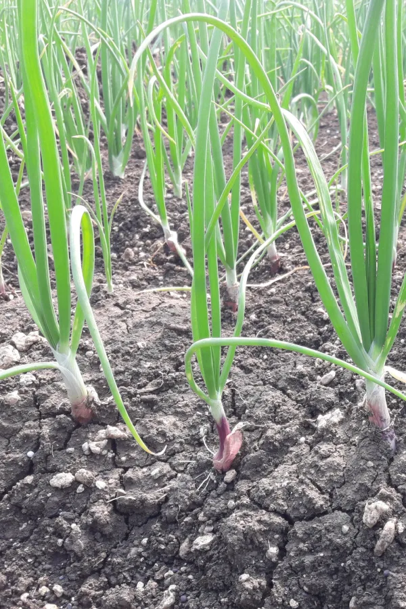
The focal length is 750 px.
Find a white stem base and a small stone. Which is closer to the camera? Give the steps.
White stem base: pixel (75, 387), depth ~ 46.8 cm
Small stone: pixel (386, 538), depth ~ 38.3 cm
Depths: 38.3 < 46.8
Answer: small stone
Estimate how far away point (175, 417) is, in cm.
48.2
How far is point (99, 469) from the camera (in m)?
0.459
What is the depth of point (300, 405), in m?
0.472
